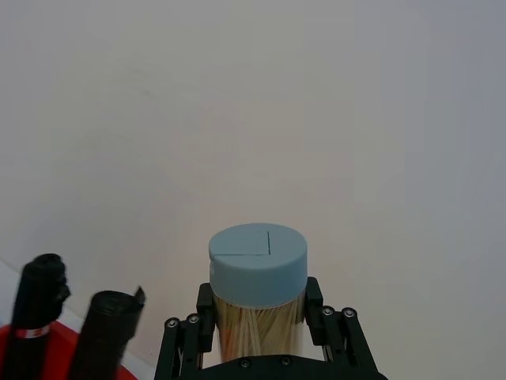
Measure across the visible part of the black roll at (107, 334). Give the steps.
Physical size ≈ 4.4 cm
Opposite edges: (82, 326), (127, 341)
Size in pixels = √((127 - 82)² + (341 - 326)²) = 47 px
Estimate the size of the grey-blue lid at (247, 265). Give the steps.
Physical size ≈ 4.3 cm
Opposite edges: (210, 265), (307, 265)
Size in pixels = 307 - 210 = 97 px
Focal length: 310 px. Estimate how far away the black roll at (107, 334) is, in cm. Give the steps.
Depth = focal length × physical size / size in pixels = 310 × 4.4 / 47 = 29.0 cm
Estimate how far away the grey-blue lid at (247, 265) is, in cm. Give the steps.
Depth = focal length × physical size / size in pixels = 310 × 4.3 / 97 = 13.7 cm
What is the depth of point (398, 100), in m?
0.318
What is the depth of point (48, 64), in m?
0.475
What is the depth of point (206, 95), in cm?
39.0
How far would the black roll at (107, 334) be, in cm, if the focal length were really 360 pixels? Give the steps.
Depth = focal length × physical size / size in pixels = 360 × 4.4 / 47 = 33.7 cm
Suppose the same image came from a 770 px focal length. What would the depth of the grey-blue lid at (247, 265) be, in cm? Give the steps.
Depth = focal length × physical size / size in pixels = 770 × 4.3 / 97 = 34.1 cm
